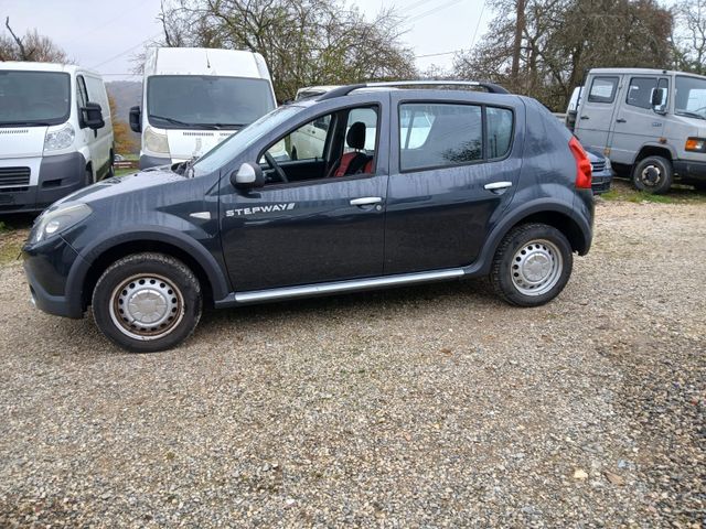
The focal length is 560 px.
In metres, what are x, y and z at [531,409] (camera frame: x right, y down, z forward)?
(1.01, 0.82, 3.16)

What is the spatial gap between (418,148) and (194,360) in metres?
2.22

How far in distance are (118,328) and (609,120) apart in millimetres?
10486

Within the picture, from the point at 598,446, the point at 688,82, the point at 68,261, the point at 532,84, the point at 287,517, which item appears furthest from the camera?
the point at 532,84

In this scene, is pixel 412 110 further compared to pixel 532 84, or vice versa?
pixel 532 84

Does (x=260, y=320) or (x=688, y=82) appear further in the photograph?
(x=688, y=82)

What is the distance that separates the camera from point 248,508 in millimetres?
2438

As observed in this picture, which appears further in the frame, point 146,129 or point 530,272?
point 146,129

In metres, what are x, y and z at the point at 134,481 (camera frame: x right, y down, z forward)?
(-1.02, 1.01, 2.61)

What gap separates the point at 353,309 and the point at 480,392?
156 centimetres

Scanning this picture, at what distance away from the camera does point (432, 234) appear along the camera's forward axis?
424cm

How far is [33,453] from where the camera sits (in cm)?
281

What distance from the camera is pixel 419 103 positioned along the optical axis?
421 centimetres

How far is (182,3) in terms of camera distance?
20.5m

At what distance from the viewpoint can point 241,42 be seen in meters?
19.9

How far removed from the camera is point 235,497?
2.50 m

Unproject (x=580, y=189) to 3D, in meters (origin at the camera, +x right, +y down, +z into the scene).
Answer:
(1.85, -0.61, 4.55)

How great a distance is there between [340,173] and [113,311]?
6.19ft

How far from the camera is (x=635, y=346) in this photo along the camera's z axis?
3910mm

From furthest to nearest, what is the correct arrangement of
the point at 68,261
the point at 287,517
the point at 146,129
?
the point at 146,129 > the point at 68,261 > the point at 287,517

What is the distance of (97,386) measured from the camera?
3.46m

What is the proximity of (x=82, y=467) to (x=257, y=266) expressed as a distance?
1.70 m

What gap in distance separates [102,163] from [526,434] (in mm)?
8761
